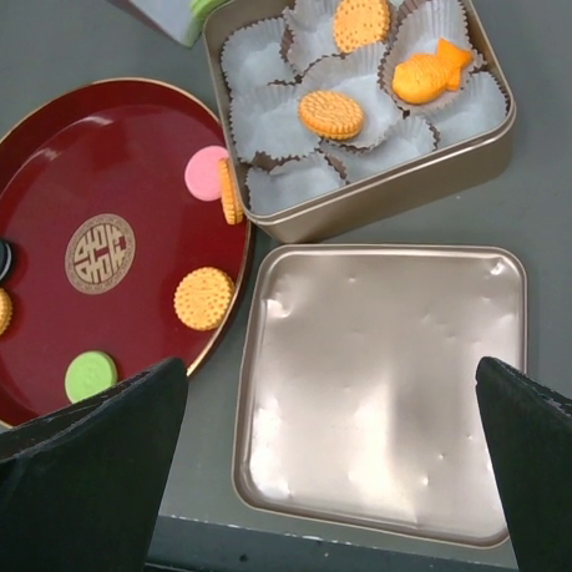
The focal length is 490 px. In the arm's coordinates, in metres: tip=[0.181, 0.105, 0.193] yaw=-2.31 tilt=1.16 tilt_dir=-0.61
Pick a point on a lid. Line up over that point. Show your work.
Lid: pixel (380, 436)
Spot straight below the gripper: (410, 405)
Offset right in the picture ≈ -0.021 m
Offset up in the picture ≈ -0.020 m
Picture right, in the arm's axes = (cos(yaw), sin(yaw)) = (cos(-2.31), sin(-2.31)) = (-0.674, -0.739)
Picture up, in the arm's axes = (-sin(yaw), cos(yaw)) = (0.739, -0.674)
Move = offset right * picture right + offset up * picture up = -0.021 * (-0.674, -0.739) + (-0.020) * (0.739, -0.674) = (-0.001, 0.029) m
Target = tip + move = (0.181, 0.105) + (-0.001, 0.029) = (0.180, 0.134) m
Distance to move = sqrt((-0.001)^2 + 0.029^2) = 0.029 m
Already lined up (within 0.02 m)? 0.029 >= 0.02, so no
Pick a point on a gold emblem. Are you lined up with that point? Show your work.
Gold emblem: pixel (100, 253)
Spot straight below the gripper: (410, 405)
Offset right in the picture ≈ -0.259 m
Offset up in the picture ≈ 0.128 m
Picture right, in the arm's axes = (cos(yaw), sin(yaw)) = (cos(-2.31), sin(-2.31)) = (-0.674, -0.739)
Picture up, in the arm's axes = (-sin(yaw), cos(yaw)) = (0.739, -0.674)
Move = offset right * picture right + offset up * picture up = -0.259 * (-0.674, -0.739) + 0.128 * (0.739, -0.674) = (0.269, 0.105) m
Target = tip + move = (0.181, 0.105) + (0.269, 0.105) = (0.450, 0.210) m
Distance to move = sqrt(0.269^2 + 0.105^2) = 0.289 m
Lined up (within 0.02 m)? 0.289 >= 0.02, so no
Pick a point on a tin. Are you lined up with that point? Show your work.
Tin: pixel (380, 206)
Spot straight below the gripper: (410, 405)
Offset right in the picture ≈ -0.014 m
Offset up in the picture ≈ 0.132 m
Picture right, in the arm's axes = (cos(yaw), sin(yaw)) = (cos(-2.31), sin(-2.31)) = (-0.674, -0.739)
Picture up, in the arm's axes = (-sin(yaw), cos(yaw)) = (0.739, -0.674)
Move = offset right * picture right + offset up * picture up = -0.014 * (-0.674, -0.739) + 0.132 * (0.739, -0.674) = (0.107, -0.079) m
Target = tip + move = (0.181, 0.105) + (0.107, -0.079) = (0.288, 0.026) m
Distance to move = sqrt(0.107^2 + (-0.079)^2) = 0.133 m
Lined up (within 0.02 m)? 0.133 >= 0.02, so no
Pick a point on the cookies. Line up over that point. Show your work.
Cookies: pixel (332, 112)
Spot straight below the gripper: (410, 405)
Offset right in the picture ≈ -0.048 m
Offset up in the picture ≈ 0.210 m
Picture right, in the arm's axes = (cos(yaw), sin(yaw)) = (cos(-2.31), sin(-2.31)) = (-0.674, -0.739)
Picture up, in the arm's axes = (-sin(yaw), cos(yaw)) = (0.739, -0.674)
Move = offset right * picture right + offset up * picture up = -0.048 * (-0.674, -0.739) + 0.210 * (0.739, -0.674) = (0.188, -0.106) m
Target = tip + move = (0.181, 0.105) + (0.188, -0.106) = (0.369, -0.001) m
Distance to move = sqrt(0.188^2 + (-0.106)^2) = 0.216 m
Already lined up (within 0.02 m)? 0.216 >= 0.02, so no
